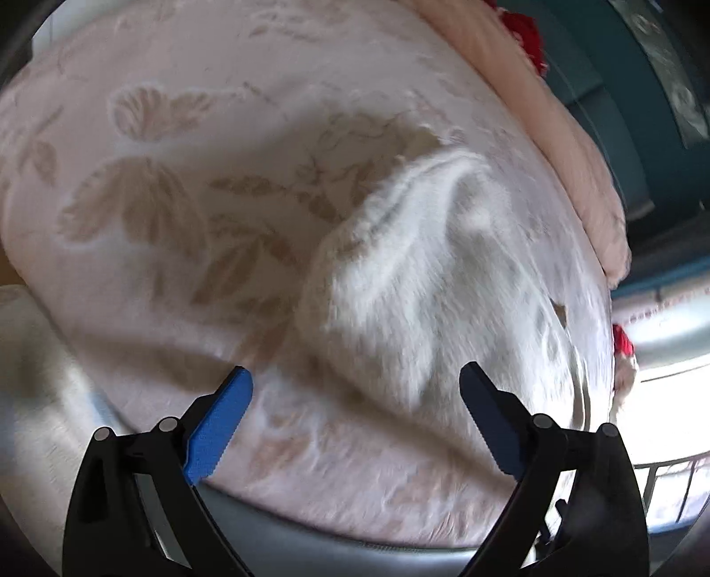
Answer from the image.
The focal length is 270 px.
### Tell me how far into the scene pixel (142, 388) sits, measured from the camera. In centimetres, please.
9.0 cm

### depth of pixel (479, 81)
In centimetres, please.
52.3 cm

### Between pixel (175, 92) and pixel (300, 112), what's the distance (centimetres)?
9.4 cm

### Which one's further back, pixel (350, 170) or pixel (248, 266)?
Pixel (350, 170)

